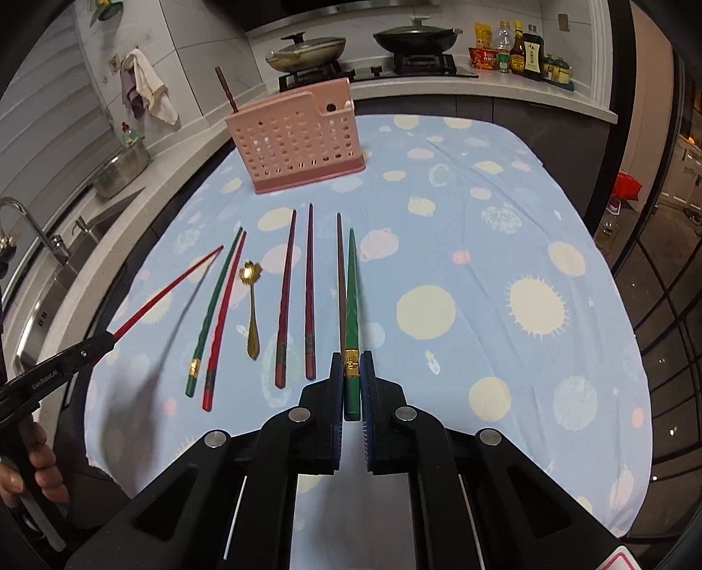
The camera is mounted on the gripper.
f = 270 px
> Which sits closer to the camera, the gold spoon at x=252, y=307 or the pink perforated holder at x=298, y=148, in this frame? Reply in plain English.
Closer: the gold spoon
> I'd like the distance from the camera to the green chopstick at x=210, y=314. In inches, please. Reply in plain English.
It's 11 inches away.
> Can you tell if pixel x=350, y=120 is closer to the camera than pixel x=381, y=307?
No
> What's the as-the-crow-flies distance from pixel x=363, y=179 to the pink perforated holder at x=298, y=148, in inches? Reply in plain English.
The distance is about 4 inches.
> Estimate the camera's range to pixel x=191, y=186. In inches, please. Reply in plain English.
Roughly 21 inches.
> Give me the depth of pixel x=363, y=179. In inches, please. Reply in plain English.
Close to 15 inches.
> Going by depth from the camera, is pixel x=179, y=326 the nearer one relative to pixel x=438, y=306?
No
